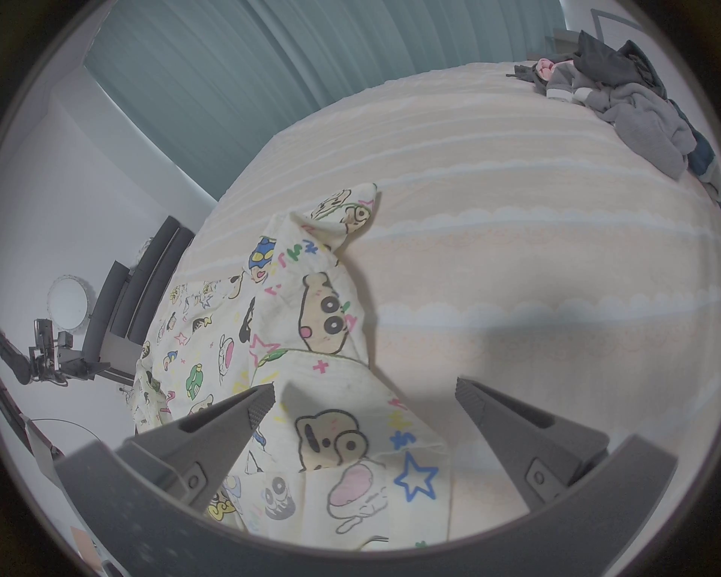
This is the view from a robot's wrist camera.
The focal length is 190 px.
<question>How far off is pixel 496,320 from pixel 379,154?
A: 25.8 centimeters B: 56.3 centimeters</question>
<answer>A</answer>
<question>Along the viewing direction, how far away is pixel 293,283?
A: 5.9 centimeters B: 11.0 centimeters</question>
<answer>B</answer>
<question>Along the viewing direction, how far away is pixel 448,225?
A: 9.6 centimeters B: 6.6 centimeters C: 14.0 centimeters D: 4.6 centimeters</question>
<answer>C</answer>
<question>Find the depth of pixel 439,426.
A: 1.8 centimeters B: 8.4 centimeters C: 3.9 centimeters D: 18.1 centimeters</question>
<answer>B</answer>
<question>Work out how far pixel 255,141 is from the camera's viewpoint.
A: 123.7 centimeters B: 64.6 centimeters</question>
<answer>A</answer>
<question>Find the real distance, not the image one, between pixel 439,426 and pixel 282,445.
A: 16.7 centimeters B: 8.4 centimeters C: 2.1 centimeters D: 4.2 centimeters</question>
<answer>B</answer>
